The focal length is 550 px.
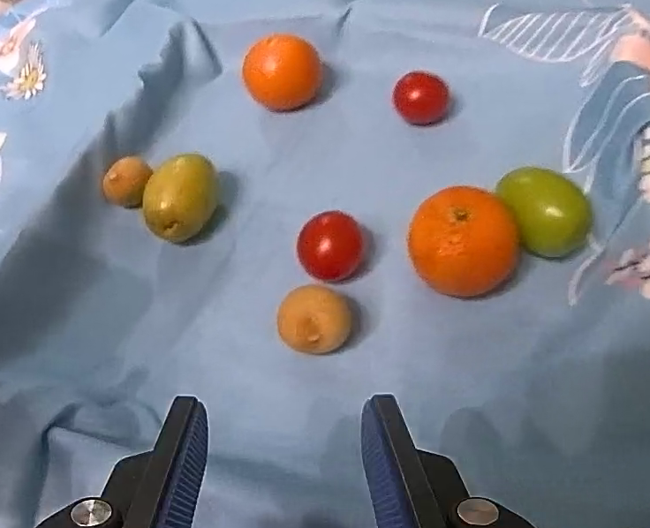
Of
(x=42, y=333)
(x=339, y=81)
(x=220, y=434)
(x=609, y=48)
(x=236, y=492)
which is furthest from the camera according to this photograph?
(x=339, y=81)

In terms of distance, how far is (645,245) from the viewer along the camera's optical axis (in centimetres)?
17.3

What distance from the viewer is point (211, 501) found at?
5.64 inches

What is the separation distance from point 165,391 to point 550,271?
0.160 metres

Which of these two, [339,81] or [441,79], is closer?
[441,79]

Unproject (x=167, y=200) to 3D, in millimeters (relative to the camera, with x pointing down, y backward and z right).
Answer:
(-29, -237, -71)

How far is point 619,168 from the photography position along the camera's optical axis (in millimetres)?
214

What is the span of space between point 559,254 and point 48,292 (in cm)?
22.8

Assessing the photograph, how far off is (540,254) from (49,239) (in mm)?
224

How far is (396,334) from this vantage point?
20.3 cm

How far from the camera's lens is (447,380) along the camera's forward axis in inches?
7.34

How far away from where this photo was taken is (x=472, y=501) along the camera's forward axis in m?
0.082

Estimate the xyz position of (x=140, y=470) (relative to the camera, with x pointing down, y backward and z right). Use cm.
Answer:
(3.7, -8.9, -3.3)

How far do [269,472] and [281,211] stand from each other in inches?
5.01

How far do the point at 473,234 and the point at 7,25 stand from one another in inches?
22.17

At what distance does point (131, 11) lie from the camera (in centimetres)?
40.1

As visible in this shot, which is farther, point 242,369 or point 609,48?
point 609,48

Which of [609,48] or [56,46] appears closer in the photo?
[609,48]

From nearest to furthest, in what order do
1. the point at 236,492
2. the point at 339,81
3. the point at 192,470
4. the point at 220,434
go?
1. the point at 192,470
2. the point at 236,492
3. the point at 220,434
4. the point at 339,81

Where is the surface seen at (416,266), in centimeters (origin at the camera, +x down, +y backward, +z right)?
(0.1, -20.1, 3.4)

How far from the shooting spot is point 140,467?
0.090m

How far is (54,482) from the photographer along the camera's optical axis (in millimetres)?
158

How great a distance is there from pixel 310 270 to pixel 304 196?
53 mm
